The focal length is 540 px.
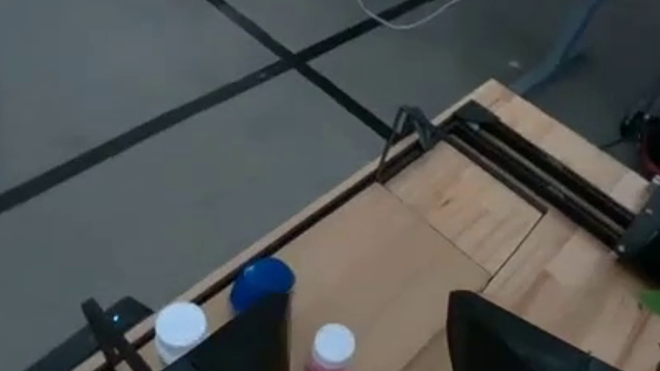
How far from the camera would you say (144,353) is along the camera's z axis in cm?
53.1

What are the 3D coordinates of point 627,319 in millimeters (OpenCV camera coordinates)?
(404, 182, 711)

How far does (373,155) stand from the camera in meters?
2.040

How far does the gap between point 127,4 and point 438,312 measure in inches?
89.09

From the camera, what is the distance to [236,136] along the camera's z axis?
6.505 feet

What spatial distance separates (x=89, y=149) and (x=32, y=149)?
0.598 feet

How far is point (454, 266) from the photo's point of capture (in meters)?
0.661

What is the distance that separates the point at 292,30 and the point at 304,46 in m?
0.129

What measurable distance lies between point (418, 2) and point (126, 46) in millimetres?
1476

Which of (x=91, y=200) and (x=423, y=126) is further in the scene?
(x=91, y=200)

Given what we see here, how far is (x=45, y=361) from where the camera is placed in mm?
884

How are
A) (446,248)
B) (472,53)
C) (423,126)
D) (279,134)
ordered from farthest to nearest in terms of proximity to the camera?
1. (472,53)
2. (279,134)
3. (423,126)
4. (446,248)

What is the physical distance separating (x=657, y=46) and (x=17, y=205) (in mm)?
3116

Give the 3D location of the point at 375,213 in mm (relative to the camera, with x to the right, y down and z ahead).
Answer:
(59, 37, 696)

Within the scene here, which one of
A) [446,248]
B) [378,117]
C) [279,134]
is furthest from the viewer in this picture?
[378,117]

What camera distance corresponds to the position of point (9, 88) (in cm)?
195.3

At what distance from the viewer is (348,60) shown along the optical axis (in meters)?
2.406

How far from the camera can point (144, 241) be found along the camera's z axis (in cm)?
162.3

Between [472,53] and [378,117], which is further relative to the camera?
[472,53]

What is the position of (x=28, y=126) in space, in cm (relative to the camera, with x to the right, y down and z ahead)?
(-104.2, -20.4, 185.0)

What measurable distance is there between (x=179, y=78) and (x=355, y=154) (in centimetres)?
76.6

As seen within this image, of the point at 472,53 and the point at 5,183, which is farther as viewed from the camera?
the point at 472,53

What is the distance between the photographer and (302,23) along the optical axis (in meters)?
2.528
